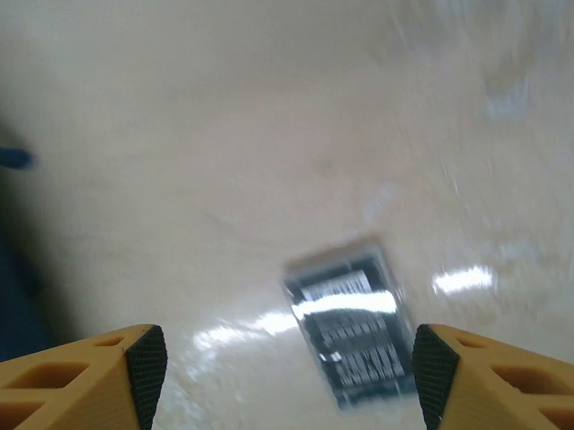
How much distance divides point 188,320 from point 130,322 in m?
0.042

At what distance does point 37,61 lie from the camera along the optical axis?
20.2cm

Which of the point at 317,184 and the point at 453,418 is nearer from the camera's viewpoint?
the point at 453,418

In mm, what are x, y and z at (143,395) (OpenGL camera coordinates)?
(-33, -41, -83)

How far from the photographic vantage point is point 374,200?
18.2cm

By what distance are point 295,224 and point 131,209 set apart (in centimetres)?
9.9

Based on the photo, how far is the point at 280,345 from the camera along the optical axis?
214 mm

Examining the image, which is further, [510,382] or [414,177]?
[414,177]

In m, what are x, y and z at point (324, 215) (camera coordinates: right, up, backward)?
(0.019, 0.000, -0.190)

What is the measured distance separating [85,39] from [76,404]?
7.83 inches

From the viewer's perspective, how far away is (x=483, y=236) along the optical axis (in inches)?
6.91

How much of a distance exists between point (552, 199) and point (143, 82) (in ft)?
0.693

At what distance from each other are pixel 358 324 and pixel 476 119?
11.5cm

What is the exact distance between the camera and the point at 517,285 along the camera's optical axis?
178mm

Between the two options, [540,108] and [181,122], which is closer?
[540,108]

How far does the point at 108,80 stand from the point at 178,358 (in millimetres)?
173

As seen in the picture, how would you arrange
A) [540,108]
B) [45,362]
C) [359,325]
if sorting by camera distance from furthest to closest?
1. [359,325]
2. [540,108]
3. [45,362]

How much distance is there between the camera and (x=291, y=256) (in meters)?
0.199

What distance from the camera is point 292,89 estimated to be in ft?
0.581

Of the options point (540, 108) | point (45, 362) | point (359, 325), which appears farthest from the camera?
point (359, 325)

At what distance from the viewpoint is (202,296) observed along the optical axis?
0.218m

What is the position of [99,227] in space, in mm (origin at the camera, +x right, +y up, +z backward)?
(-115, -8, -221)

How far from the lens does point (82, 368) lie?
0.232ft
